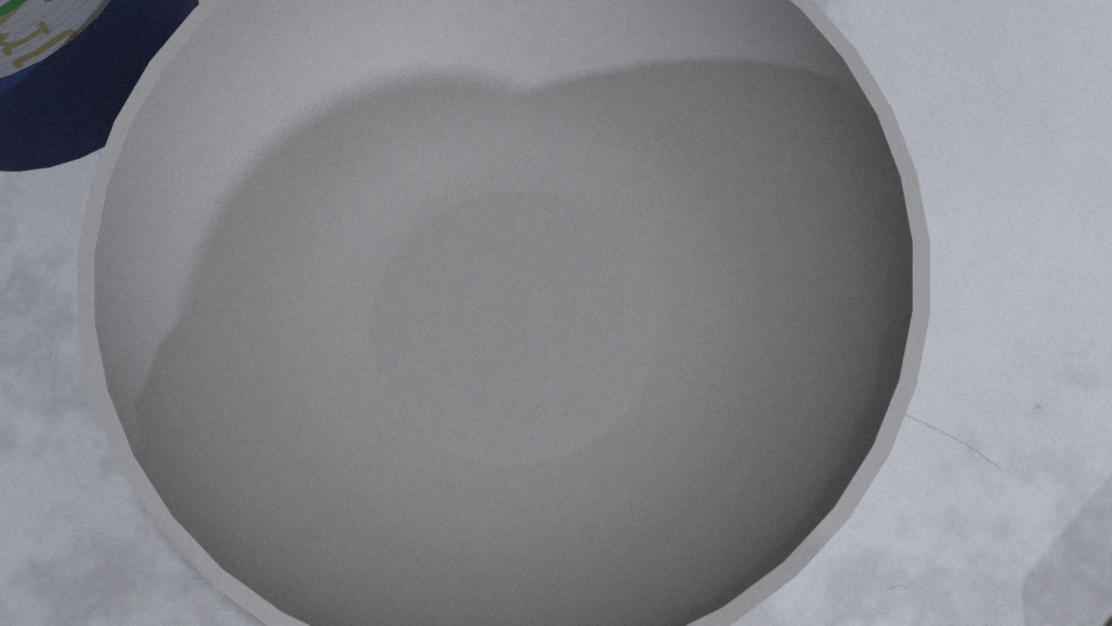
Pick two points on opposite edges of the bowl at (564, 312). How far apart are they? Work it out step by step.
Real span ≈ 14.6 cm
Opposite edges: (77, 312), (929, 312)
Apparent span = 929 − 77 = 852 px
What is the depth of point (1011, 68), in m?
0.31
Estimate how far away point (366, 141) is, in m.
0.30
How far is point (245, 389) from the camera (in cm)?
27.6
